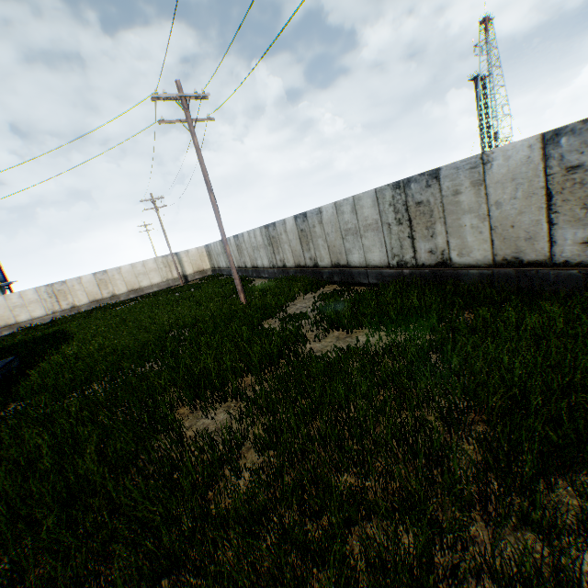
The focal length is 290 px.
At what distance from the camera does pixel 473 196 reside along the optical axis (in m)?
7.79

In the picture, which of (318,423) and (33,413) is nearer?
(318,423)

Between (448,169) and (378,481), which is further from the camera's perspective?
(448,169)

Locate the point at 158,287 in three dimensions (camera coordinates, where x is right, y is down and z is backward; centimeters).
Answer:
(-1561, -79, -3388)

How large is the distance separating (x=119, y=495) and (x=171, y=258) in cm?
3357

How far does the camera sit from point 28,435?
5953 millimetres

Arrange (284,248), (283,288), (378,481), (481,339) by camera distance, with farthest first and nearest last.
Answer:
(284,248) → (283,288) → (481,339) → (378,481)

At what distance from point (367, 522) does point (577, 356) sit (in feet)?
13.2

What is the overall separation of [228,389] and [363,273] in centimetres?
811

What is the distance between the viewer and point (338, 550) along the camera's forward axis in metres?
2.81

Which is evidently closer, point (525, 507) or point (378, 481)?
point (525, 507)

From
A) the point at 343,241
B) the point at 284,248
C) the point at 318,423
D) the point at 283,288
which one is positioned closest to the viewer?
the point at 318,423

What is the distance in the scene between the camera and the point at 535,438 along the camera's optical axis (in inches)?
126

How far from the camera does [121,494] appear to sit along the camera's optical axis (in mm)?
4098

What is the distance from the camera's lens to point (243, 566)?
2707 millimetres

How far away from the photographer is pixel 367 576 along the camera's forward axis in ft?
8.06

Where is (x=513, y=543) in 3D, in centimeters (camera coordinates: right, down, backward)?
(198, 225, -266)

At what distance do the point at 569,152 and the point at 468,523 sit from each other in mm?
7171

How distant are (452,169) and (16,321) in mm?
37461

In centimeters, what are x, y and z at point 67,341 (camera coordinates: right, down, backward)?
(-1174, 245, -1523)

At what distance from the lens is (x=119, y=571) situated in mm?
3096

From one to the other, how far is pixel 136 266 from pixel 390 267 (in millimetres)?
30316

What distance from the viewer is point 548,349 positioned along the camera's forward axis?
14.6 ft
